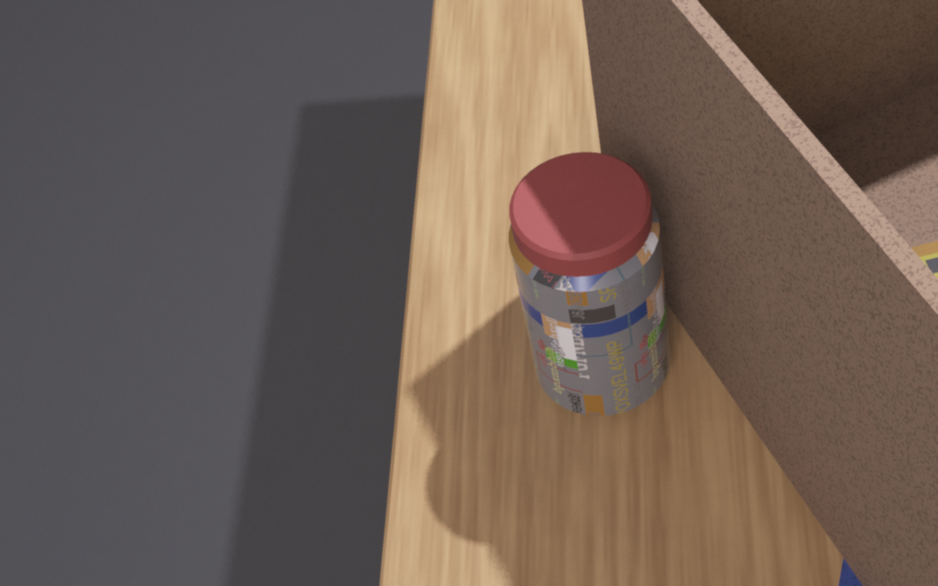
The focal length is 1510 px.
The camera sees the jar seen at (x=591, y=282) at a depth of 63.2 centimetres.
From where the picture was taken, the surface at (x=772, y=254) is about 57.5 centimetres away.
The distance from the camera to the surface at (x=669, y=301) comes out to 74.3 centimetres.
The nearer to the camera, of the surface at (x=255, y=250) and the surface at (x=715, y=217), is the surface at (x=715, y=217).
